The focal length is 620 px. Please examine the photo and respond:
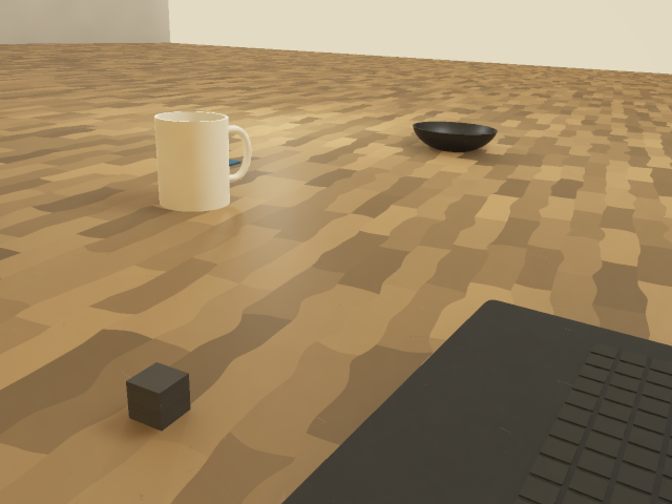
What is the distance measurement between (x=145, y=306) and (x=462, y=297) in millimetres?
269

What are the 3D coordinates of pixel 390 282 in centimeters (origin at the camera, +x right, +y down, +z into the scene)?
(5.0, 2.8, 56.7)

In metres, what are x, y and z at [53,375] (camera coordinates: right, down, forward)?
(-0.183, 0.080, 0.399)

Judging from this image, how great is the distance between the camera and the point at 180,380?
0.356m

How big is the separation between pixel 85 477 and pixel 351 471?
134mm

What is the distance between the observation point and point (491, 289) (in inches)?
22.14

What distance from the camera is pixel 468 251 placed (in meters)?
0.657

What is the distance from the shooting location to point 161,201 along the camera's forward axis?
2.517ft

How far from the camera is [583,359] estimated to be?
422mm

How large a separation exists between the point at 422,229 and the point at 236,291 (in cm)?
27.2

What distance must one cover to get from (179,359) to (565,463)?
25.2 cm

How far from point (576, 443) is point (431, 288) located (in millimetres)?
241

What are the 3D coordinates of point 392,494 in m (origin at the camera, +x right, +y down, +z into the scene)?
(0.027, 0.115, 0.293)

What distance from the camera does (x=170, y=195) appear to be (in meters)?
0.750

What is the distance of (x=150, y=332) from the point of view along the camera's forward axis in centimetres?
45.9

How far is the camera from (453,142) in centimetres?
115.1

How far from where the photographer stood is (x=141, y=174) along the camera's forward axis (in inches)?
36.14
